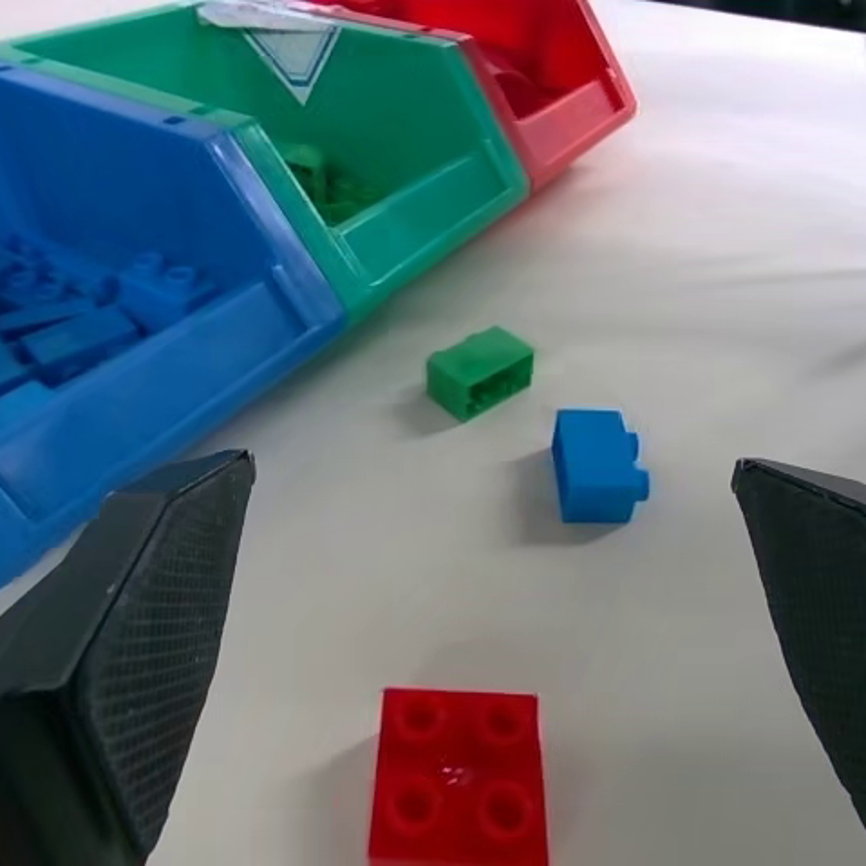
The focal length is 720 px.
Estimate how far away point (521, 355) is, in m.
0.24
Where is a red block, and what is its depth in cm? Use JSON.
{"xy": [461, 798], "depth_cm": 12.6}
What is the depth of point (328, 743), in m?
0.15
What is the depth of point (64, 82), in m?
0.24
